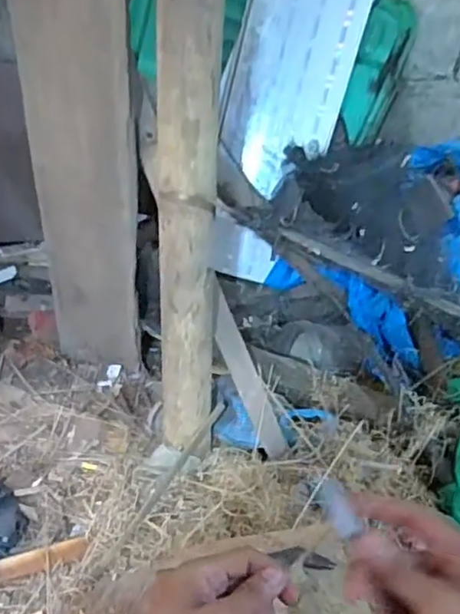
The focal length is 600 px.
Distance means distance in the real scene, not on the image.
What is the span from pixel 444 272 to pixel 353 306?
0.524 ft

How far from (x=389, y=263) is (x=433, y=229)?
11.5cm

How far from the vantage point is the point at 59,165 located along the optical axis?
1025mm

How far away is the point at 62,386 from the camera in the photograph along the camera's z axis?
117.7cm

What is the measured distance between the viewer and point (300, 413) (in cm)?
101.5

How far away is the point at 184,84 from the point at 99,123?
0.20 meters

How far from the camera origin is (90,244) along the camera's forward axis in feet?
3.62

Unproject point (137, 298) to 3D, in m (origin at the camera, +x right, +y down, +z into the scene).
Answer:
(-0.178, -0.004, 1.155)

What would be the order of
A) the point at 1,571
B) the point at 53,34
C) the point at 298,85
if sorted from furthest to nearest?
the point at 298,85 > the point at 53,34 > the point at 1,571

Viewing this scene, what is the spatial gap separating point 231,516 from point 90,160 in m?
0.60

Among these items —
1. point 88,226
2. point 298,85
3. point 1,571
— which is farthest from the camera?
point 298,85

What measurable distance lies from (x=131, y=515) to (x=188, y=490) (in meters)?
0.10

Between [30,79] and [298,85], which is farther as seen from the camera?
[298,85]

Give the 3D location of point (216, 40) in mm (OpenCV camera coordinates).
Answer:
(-22, -312, 840)

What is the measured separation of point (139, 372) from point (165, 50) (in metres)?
0.59

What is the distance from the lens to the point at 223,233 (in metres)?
1.29

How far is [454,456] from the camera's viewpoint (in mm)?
914

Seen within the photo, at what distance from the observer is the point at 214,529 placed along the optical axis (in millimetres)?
838

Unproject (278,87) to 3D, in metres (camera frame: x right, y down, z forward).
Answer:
(0.084, -0.383, 1.252)

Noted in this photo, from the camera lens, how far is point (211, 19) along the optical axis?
829 mm

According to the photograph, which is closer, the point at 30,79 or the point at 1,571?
the point at 1,571

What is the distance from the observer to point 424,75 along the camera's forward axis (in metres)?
1.41

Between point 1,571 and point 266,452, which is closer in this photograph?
point 1,571
